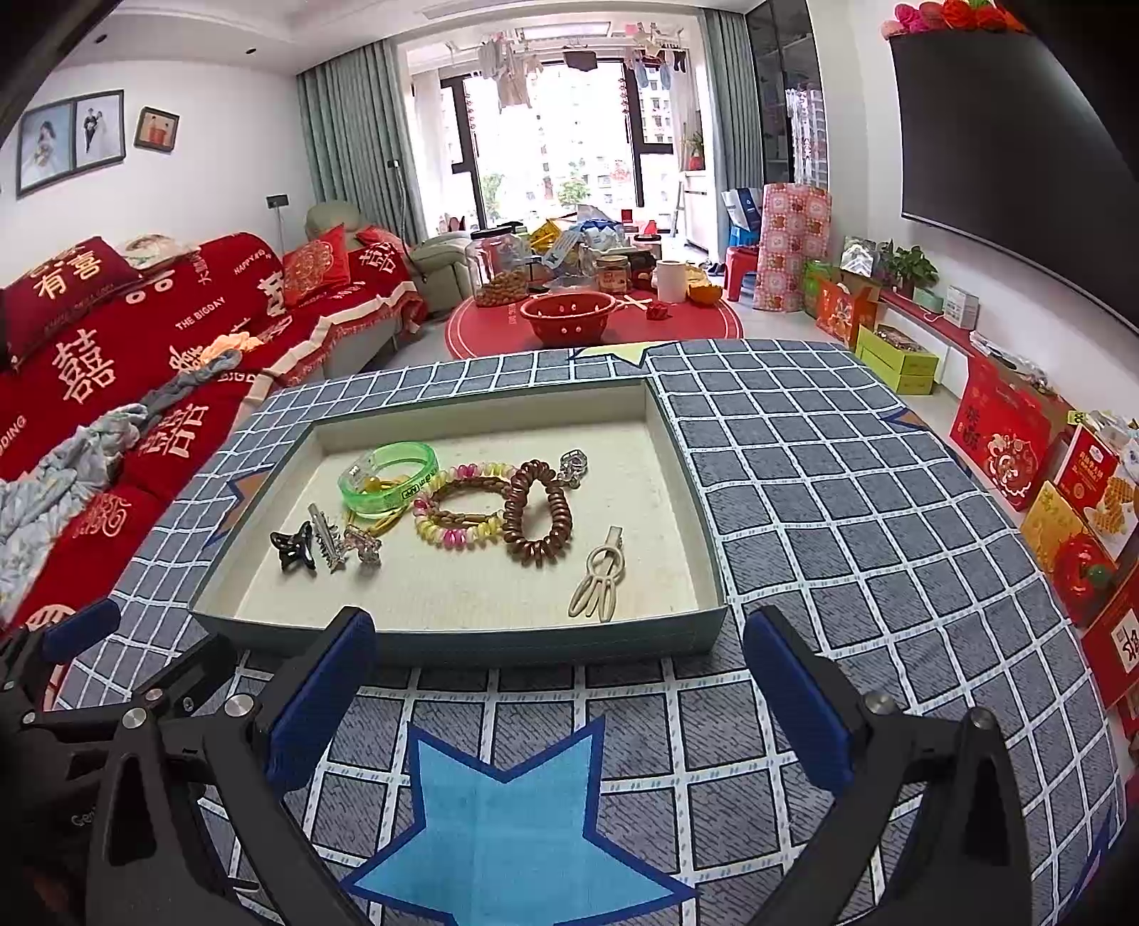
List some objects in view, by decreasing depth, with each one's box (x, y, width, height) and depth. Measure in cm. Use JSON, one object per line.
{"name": "green cardboard box", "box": [802, 260, 37, 58], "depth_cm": 188.9}
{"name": "red gift box", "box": [816, 272, 65, 79], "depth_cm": 170.8}
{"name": "green cardboard box", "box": [856, 326, 83, 69], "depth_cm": 130.2}
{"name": "red plastic basket", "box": [519, 290, 97, 58], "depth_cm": 71.9}
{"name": "silver hair clip", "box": [558, 449, 30, 40], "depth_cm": 29.3}
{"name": "green plastic bracelet", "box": [338, 442, 100, 74], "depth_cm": 29.1}
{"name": "colorful beaded bracelet", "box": [412, 463, 104, 86], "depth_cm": 25.1}
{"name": "silver hair clip", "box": [308, 504, 38, 69], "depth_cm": 25.0}
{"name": "silver hair clip", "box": [343, 524, 39, 44], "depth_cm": 24.1}
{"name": "black hair claw clip", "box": [270, 521, 46, 52], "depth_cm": 24.1}
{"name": "brown coil hair tie", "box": [503, 459, 69, 107], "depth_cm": 23.3}
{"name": "beige hair clip", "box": [568, 526, 57, 97], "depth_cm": 22.7}

